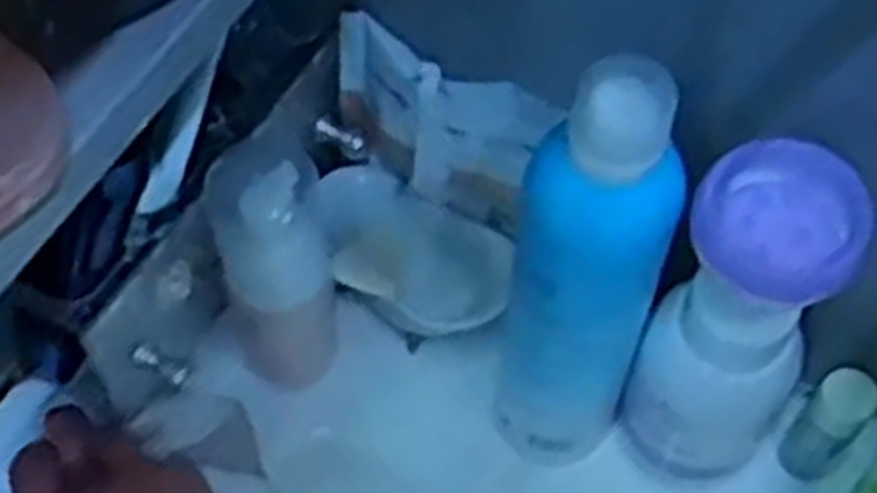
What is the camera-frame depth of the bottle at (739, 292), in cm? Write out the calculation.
Edge pixels: (818, 144), (657, 469)
Physical span parallel to the image plane ≈ 15.0 cm
Span in pixels = √((818 − 657)² + (469 − 144)²) = 363 px
Focal length ≈ 1300 px
Depth = focal length × physical span / span in pixels = 1300 × 15.0 / 363 = 53.7 cm
